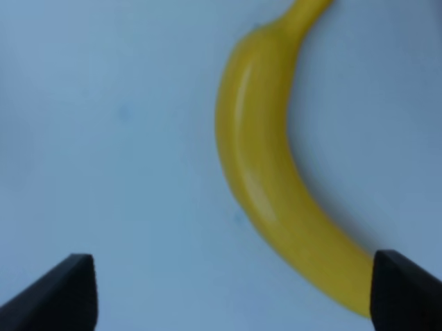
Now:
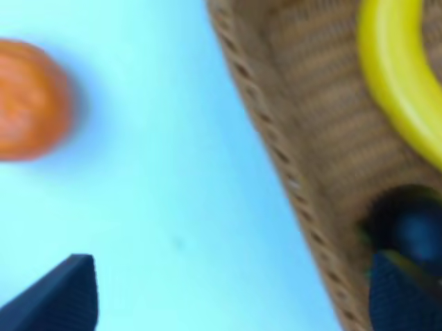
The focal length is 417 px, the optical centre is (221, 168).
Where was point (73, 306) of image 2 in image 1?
on the gripper
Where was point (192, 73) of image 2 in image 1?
out of view
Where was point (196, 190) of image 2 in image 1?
out of view
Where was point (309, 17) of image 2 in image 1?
out of view
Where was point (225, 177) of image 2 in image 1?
out of view
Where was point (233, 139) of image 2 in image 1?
out of view
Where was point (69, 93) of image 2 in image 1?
out of view
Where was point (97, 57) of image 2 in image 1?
out of view
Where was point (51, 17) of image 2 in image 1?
out of view
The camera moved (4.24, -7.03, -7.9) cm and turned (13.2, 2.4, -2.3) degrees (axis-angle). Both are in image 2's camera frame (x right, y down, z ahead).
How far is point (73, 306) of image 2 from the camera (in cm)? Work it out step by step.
In image 1: it moves with the camera, so can't triangulate
Estimated depth ≈ 10.3 cm
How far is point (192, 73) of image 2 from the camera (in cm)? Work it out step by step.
In image 1: out of view, so can't triangulate
Estimated depth ≈ 29.5 cm
